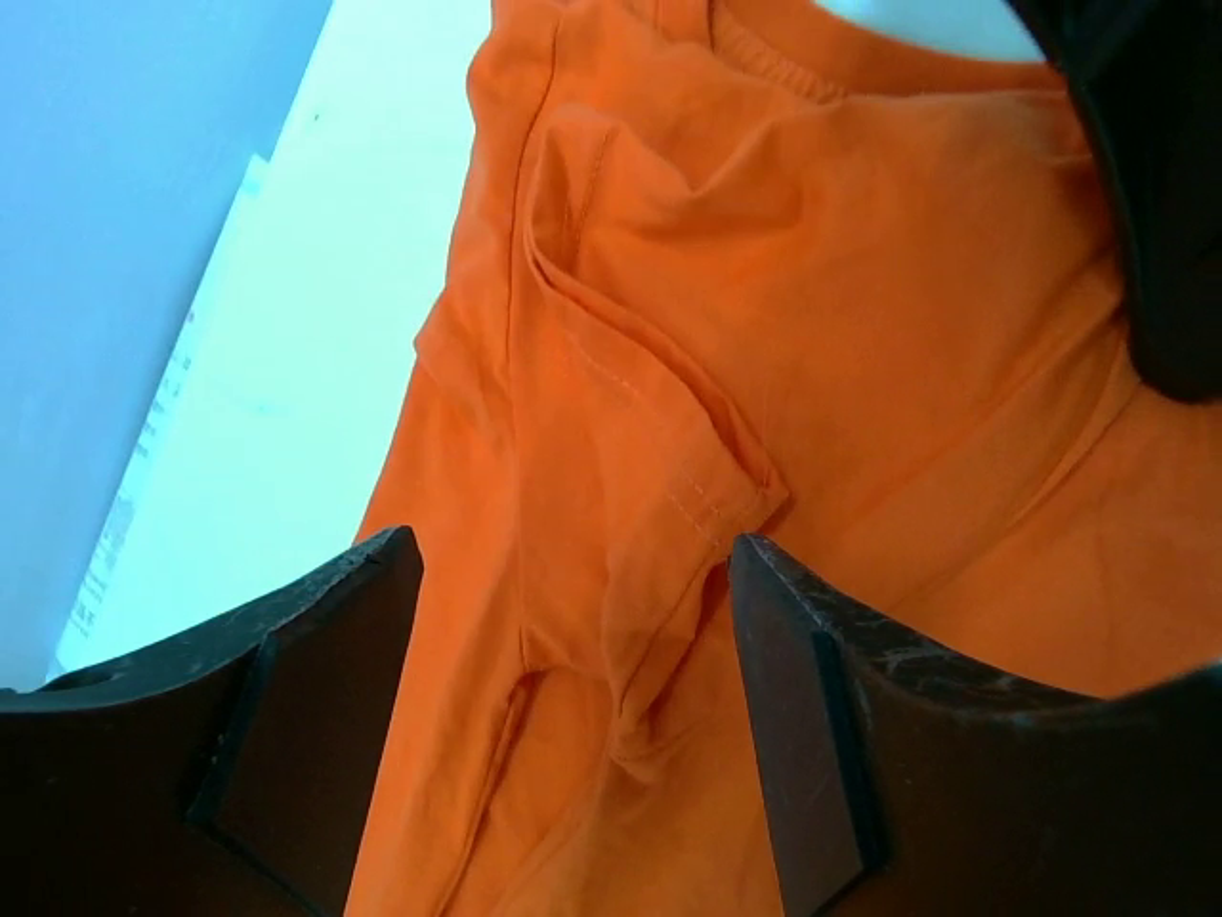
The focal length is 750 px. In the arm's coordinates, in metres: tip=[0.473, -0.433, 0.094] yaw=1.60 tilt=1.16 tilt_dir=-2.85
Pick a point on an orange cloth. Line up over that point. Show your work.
Orange cloth: pixel (783, 285)
Spot straight below the gripper: (669, 563)
Error right in the image ≈ 0.029 m
Error up in the image ≈ 0.072 m
Image right, in the arm's axes = (cos(yaw), sin(yaw)) = (cos(1.60), sin(1.60)) = (-0.029, 1.000)
Image up, in the arm's axes = (-sin(yaw), cos(yaw)) = (-1.000, -0.029)
Move = error right · image right + error up · image up = 0.029 · (-0.029, 1.000) + 0.072 · (-1.000, -0.029) = (-0.073, 0.027) m
New position = tip + move = (0.473, -0.433) + (-0.073, 0.027) = (0.400, -0.406) m
Length of the move = √((-0.073)² + 0.027²) = 0.078 m
Lined up before the move (within 0.02 m)? 0.078 ≥ 0.02, so no
